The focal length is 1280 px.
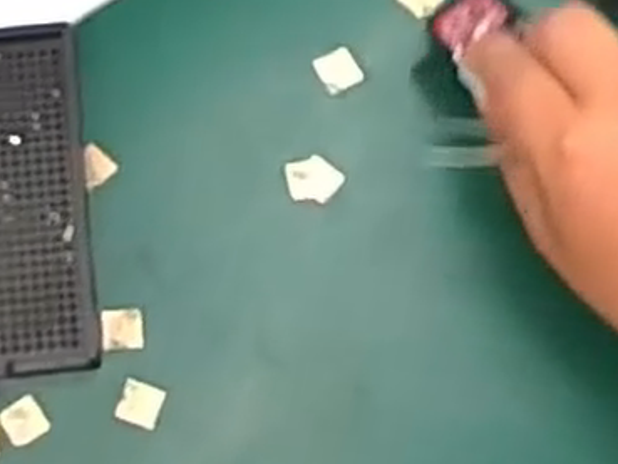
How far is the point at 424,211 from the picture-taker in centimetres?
51.6

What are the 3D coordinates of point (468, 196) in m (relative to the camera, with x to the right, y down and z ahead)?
(0.063, -0.014, 0.518)

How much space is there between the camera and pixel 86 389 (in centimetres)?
49.1

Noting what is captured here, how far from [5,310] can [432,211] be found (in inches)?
6.78

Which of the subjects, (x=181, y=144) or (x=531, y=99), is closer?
(x=531, y=99)

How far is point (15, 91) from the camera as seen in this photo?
1.647 ft

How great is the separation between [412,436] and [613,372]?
8.0 cm

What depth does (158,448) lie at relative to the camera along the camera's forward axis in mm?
492

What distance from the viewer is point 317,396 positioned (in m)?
0.501

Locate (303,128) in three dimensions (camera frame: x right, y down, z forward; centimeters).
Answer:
(-0.2, -4.3, 52.5)

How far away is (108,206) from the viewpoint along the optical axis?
0.506 metres

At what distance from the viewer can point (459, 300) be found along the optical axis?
0.508 m

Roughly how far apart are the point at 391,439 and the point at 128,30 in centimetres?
19.5

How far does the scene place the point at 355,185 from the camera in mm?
519

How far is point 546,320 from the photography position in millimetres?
509

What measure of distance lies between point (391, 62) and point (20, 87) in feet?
0.500

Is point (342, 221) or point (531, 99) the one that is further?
point (342, 221)

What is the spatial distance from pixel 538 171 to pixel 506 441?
0.115 m

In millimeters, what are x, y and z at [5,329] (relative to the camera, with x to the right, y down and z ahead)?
(-115, 37, 479)

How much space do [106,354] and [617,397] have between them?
0.636ft
